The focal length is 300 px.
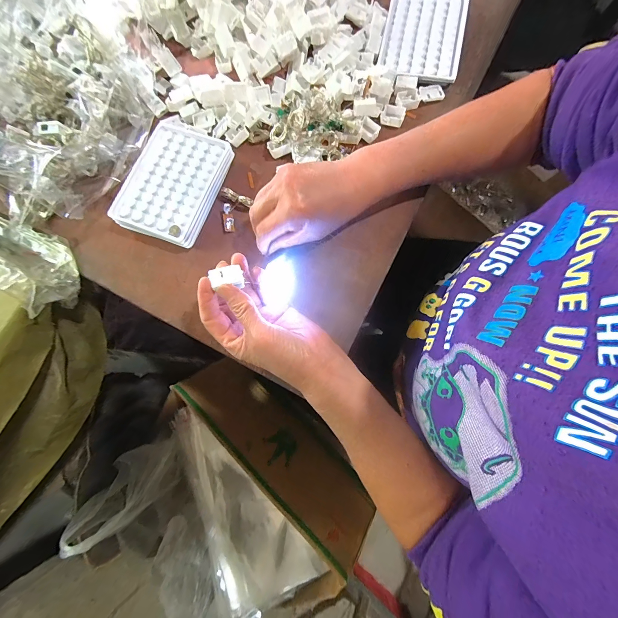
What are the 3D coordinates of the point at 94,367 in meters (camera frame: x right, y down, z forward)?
(-0.318, 0.087, 0.443)

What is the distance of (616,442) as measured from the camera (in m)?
0.132

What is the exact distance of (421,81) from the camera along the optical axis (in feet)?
1.182

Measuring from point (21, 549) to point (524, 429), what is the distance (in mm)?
1183

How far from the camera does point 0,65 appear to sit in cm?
41.5

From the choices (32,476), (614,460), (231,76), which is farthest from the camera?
(32,476)

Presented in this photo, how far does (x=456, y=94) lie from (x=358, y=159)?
0.198 metres

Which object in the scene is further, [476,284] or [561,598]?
[476,284]

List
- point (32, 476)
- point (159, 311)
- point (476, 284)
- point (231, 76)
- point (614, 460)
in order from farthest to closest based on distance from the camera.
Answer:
point (32, 476) → point (231, 76) → point (159, 311) → point (476, 284) → point (614, 460)

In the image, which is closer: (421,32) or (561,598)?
(561,598)

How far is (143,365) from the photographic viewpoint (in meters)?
0.560

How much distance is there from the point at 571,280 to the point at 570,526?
0.437 feet

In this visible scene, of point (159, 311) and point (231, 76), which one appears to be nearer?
point (159, 311)

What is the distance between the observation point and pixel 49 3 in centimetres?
44.0

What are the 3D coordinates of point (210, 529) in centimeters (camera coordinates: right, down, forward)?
(-18.2, 40.7, 55.3)

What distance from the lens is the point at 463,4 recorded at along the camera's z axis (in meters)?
0.374

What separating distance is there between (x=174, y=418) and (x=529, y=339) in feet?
1.978

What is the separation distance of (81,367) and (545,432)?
0.507 m

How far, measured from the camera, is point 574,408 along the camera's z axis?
0.151m

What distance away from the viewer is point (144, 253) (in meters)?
0.350

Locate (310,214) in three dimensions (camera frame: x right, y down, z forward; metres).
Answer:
(0.001, -0.084, 0.265)

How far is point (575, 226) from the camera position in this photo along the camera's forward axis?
0.197m

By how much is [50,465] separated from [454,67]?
772mm
